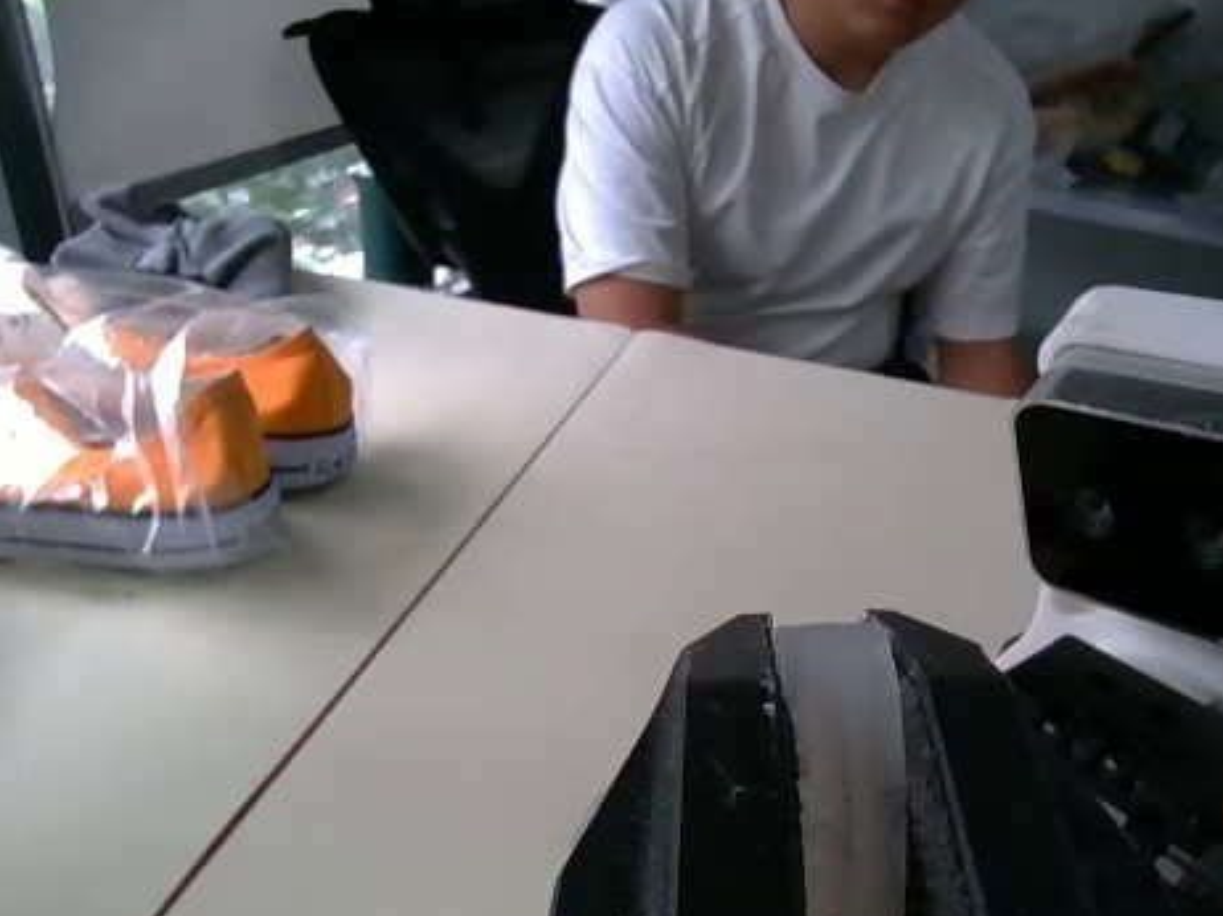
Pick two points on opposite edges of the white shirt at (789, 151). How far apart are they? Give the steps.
Physical size ≈ 44.7 cm
Edge pixels: (571, 123), (1027, 182)
Apparent size = √((1027 - 571)² + (182 - 123)²) = 460 px
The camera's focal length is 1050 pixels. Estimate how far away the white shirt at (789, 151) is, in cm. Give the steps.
Distance from the camera = focal length · physical size / apparent size = 1050 · 44.7 / 460 = 102.0 cm
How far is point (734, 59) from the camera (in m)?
0.90
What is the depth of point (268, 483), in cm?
44.6
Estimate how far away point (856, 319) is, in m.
1.07
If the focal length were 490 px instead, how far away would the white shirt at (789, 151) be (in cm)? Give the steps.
Distance from the camera = focal length · physical size / apparent size = 490 · 44.7 / 460 = 47.6 cm
